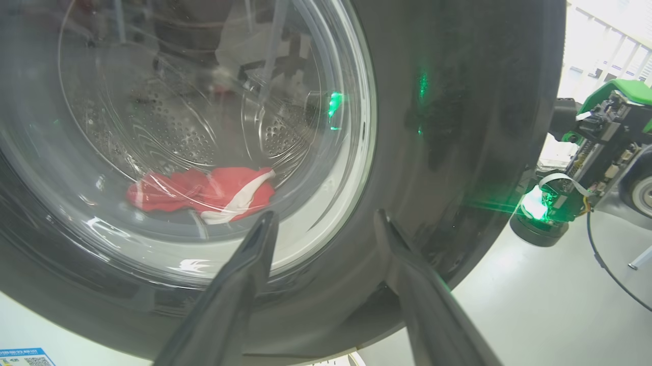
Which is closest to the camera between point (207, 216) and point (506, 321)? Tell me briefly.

Comparing how far point (207, 216) and point (506, 321) are from the camera, the nearer is point (207, 216).

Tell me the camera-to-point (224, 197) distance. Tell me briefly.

Measured from the camera, point (224, 197) is 13.5 inches away.

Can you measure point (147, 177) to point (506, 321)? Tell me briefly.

The estimated distance from point (506, 321) to point (147, 177) is 35.1 inches.

